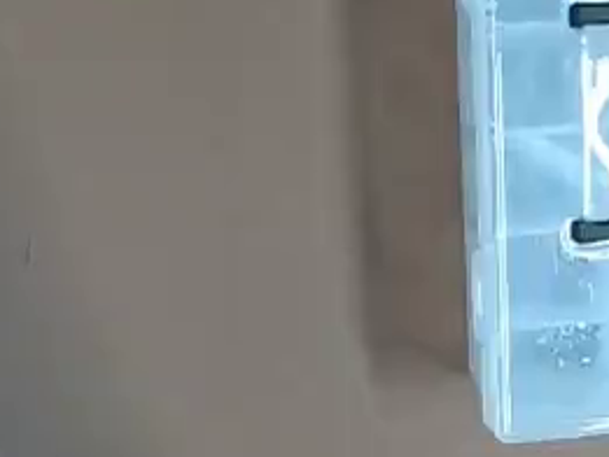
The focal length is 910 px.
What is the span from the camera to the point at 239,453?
0.64 m

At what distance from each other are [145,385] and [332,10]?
283mm

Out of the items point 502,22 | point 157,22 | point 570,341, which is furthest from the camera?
point 157,22

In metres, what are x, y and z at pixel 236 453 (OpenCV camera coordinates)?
(-0.049, 0.163, 0.638)

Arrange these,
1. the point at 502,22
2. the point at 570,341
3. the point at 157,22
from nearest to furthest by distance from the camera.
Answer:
1. the point at 502,22
2. the point at 570,341
3. the point at 157,22

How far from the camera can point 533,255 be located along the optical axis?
0.52m

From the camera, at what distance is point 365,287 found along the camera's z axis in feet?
2.05

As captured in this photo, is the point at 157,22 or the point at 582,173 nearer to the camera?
the point at 582,173

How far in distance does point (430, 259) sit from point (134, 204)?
0.671 feet

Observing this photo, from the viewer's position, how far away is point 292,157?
2.023 feet

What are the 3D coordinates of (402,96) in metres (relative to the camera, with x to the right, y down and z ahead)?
(0.065, -0.085, 0.612)

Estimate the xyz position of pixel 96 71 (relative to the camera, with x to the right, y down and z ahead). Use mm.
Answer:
(-135, -101, 613)

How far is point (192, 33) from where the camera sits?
0.61 meters

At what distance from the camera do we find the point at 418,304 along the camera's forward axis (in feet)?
2.05

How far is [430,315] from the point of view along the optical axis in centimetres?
62.6

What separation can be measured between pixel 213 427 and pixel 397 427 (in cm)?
13.2

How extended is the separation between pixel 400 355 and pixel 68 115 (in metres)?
0.28

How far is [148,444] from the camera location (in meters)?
0.64

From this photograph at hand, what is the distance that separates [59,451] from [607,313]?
390mm

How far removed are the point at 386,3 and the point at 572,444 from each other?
331 millimetres

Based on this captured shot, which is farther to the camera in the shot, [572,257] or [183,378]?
[183,378]

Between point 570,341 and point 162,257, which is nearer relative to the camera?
point 570,341

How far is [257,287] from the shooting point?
0.63 meters
